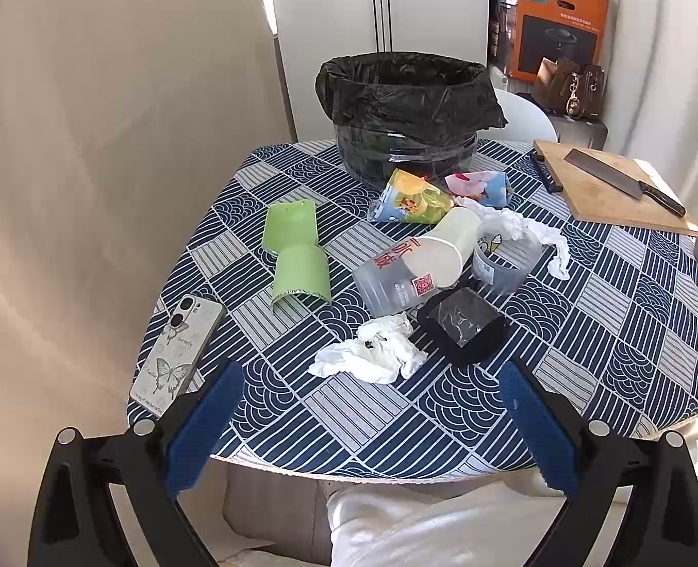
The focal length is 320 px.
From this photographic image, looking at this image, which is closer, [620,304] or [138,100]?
[620,304]

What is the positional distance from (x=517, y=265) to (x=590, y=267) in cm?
11.7

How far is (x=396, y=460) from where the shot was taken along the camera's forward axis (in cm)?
25.0

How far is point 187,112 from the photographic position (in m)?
0.668

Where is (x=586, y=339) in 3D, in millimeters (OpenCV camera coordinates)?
(271, 68, 287)

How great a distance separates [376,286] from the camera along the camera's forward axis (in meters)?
0.304

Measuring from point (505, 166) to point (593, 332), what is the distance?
13.82 inches

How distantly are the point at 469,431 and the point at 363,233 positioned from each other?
28.5 centimetres

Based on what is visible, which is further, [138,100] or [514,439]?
[138,100]

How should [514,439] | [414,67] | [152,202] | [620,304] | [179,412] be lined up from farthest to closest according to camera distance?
[152,202] → [414,67] → [620,304] → [514,439] → [179,412]

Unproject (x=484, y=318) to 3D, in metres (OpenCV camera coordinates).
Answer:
(0.122, 0.033, 0.269)

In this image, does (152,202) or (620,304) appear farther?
(152,202)

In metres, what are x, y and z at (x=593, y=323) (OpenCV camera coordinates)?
(0.292, 0.052, 0.297)

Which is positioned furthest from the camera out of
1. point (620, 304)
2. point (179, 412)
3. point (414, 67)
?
point (414, 67)

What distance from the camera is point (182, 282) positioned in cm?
41.9

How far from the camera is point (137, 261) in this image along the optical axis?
551 mm

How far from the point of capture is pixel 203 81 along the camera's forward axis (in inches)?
27.65

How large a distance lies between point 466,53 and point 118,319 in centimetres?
163.7

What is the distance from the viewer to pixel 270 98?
47.45 inches

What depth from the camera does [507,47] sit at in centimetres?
92.9

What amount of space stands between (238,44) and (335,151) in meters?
0.733

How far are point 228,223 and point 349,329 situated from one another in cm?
28.7

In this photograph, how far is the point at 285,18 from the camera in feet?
3.497
